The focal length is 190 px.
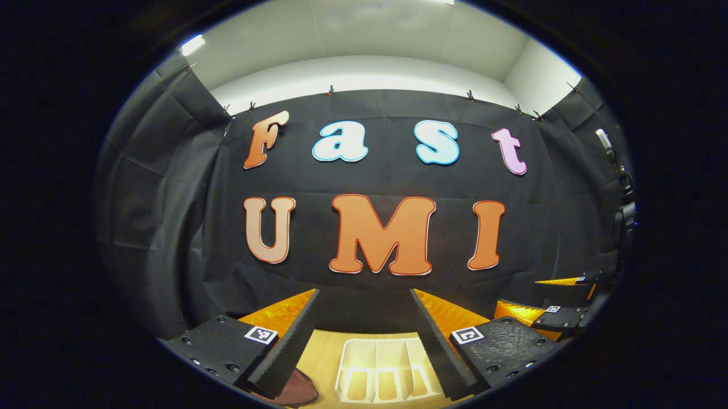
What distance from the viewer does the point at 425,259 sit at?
0.583 m

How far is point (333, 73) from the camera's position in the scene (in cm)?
78.8

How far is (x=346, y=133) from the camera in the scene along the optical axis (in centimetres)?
69.6

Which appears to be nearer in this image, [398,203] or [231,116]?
[398,203]

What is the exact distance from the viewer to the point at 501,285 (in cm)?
50.7

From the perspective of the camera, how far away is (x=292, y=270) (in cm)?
63.3

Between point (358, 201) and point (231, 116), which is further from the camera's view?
point (231, 116)

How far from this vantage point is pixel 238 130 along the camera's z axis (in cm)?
79.3

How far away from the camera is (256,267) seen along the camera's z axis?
0.663 metres

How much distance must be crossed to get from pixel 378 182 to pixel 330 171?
18.6 centimetres

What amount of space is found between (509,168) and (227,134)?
1523mm

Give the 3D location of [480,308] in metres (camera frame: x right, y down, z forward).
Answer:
(0.458, 0.446, 0.496)

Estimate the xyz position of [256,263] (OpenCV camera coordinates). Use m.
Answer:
(-0.465, 0.278, 0.669)

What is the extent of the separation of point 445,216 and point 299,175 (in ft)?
1.872

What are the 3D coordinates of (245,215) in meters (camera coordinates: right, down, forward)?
(-0.535, 0.038, 0.707)

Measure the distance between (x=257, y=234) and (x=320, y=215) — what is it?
12.15 inches

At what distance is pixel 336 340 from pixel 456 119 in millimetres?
1244

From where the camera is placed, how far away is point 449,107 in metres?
0.697

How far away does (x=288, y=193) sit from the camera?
0.669 meters

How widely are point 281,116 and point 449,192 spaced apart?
34.41 inches

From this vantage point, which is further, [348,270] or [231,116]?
[231,116]
